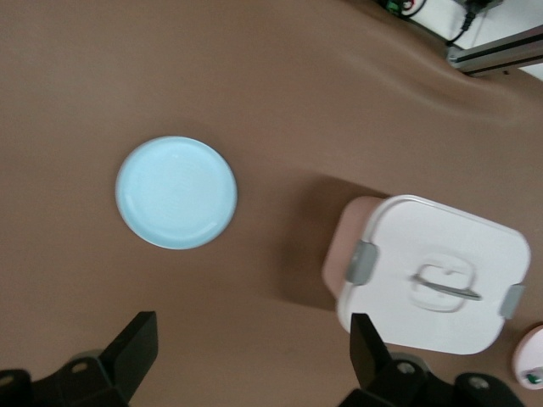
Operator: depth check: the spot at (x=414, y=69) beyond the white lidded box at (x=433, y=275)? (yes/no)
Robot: Yes.
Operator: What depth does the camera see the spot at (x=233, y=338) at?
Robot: I'd estimate 63.2 centimeters.
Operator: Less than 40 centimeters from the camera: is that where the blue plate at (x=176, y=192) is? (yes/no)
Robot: No.
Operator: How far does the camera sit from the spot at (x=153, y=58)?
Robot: Estimated at 50.5 centimeters.
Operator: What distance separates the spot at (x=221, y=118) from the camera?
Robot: Estimated at 54.7 centimeters.
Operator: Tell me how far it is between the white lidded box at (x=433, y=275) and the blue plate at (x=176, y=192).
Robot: ~44.0 centimeters
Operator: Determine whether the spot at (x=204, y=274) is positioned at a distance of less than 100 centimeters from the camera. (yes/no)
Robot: Yes.
